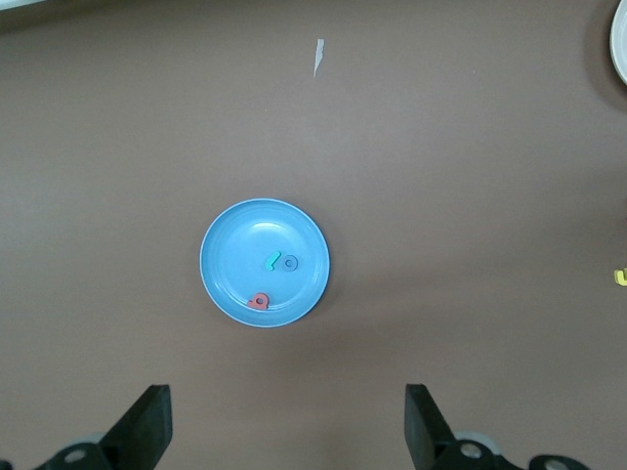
- Which of the spot at pixel (436, 453) and the spot at pixel (192, 236) is at the front, depth-wise?
- The spot at pixel (436, 453)
- distance camera the spot at pixel (171, 93)
- 60.8 centimetres
- Quick one: depth of the spot at pixel (192, 458)?
- 66.0 centimetres
